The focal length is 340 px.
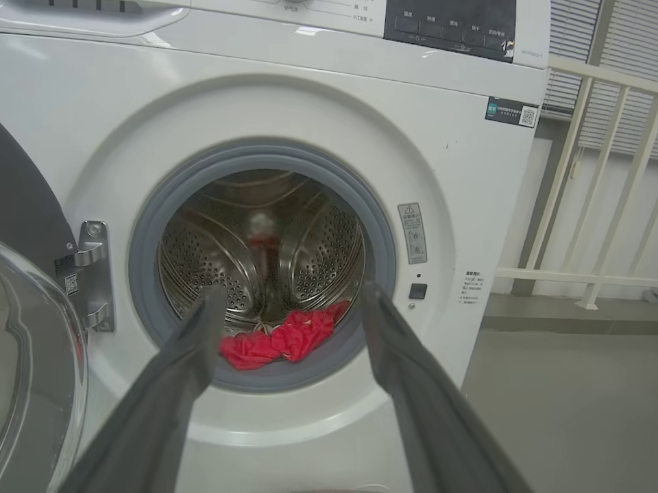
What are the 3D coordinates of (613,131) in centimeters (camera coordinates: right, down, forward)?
(120.1, -48.6, 151.8)

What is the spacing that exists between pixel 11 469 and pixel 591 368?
168.6 cm

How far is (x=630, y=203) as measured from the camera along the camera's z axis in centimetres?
161.0

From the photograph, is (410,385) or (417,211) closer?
(410,385)

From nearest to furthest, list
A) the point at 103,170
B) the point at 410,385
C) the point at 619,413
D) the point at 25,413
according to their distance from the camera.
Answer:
the point at 410,385 → the point at 25,413 → the point at 103,170 → the point at 619,413

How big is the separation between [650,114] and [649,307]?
3.276ft

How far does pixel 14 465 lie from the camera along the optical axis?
232mm

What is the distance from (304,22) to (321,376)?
0.433 m

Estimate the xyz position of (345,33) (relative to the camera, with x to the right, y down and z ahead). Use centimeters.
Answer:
(1.7, -21.9, 35.4)

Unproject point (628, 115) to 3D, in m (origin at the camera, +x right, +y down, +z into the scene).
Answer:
(1.291, -0.568, 1.547)

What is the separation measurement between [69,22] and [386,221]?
0.401 meters

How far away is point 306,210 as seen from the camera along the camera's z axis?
77.0 centimetres

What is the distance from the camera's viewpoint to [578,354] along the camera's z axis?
1.415m

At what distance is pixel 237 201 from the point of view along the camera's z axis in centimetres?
74.6

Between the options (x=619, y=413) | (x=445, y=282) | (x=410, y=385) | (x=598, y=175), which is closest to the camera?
(x=410, y=385)

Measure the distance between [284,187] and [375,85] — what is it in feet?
1.319

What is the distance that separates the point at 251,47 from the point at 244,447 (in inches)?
20.07

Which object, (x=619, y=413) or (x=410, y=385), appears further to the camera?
(x=619, y=413)

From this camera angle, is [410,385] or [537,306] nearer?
[410,385]

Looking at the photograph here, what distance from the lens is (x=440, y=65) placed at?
0.382 meters

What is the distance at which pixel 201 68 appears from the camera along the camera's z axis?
1.093 ft

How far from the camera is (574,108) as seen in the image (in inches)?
60.49

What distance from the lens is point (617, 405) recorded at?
1099 millimetres
